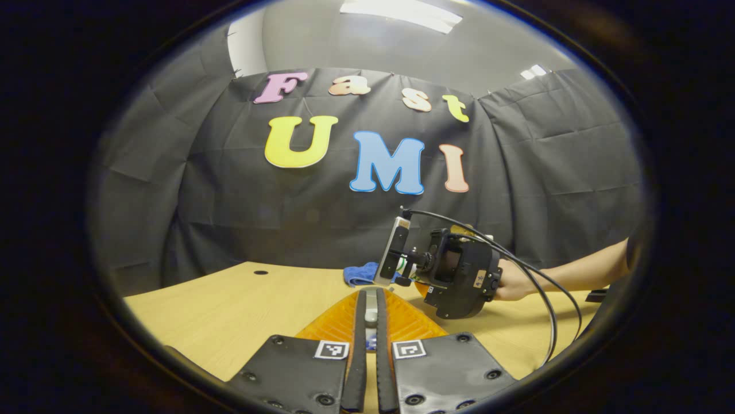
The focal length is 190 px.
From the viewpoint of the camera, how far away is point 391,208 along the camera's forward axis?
0.851 meters

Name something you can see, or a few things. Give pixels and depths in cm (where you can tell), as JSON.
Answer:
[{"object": "wooden table", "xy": [229, 310]}, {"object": "black cable", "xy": [548, 279]}, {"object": "teapot lid", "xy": [371, 313]}, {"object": "blue cloth", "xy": [360, 273], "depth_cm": 60.9}]

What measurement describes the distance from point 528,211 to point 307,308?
1082 millimetres

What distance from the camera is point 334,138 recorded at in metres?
0.813

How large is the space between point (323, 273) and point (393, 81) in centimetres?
131.8

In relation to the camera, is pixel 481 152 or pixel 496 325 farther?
pixel 481 152

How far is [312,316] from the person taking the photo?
1.083 ft

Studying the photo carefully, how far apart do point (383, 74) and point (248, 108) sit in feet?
2.964

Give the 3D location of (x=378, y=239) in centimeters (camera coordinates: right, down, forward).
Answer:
(3.1, 14.4, 83.2)

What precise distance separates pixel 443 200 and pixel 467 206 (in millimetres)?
169

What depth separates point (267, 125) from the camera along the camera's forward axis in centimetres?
74.2

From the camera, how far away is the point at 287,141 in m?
0.763

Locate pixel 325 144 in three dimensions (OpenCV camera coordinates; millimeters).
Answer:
(-216, -356, 802)

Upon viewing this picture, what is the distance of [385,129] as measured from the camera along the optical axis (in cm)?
87.4

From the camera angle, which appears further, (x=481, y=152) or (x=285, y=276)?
(x=481, y=152)

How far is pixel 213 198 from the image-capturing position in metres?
0.663

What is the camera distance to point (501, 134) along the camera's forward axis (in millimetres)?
888

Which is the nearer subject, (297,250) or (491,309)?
(491,309)
